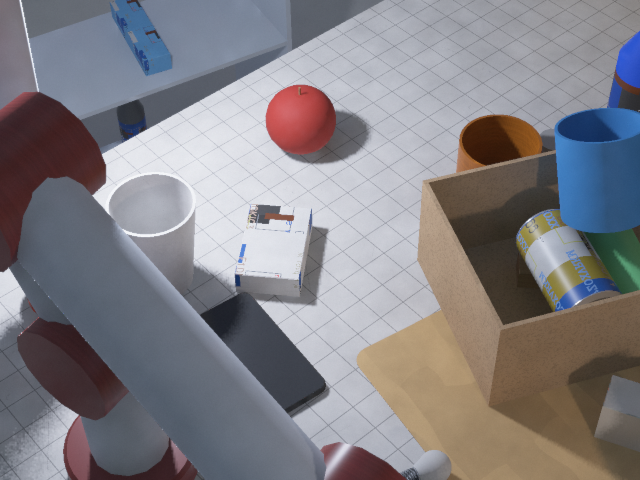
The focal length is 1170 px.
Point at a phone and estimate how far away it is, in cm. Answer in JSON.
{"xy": [265, 351], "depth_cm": 117.5}
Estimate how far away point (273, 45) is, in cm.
211.1
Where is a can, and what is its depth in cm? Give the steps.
Position in the image: (563, 262)
Edges: (535, 278), (592, 246)
Span in the image = sqrt((592 - 535)^2 + (278 - 246)^2) = 65 px
Real span ≈ 6.5 cm
Distance from the camera = focal length * real span / span in the image = 1170 * 6.5 / 65 = 117.0 cm
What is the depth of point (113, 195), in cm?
118.2
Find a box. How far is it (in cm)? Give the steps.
Position in the image: (274, 250)
Edges: (241, 244), (306, 255)
Span in the image = sqrt((306 - 241)^2 + (255 - 244)^2) = 66 px
Real span ≈ 7.1 cm
Distance from the camera = focal length * real span / span in the image = 1170 * 7.1 / 66 = 125.9 cm
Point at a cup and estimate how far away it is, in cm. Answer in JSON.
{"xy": [155, 214], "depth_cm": 123.3}
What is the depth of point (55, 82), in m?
2.05
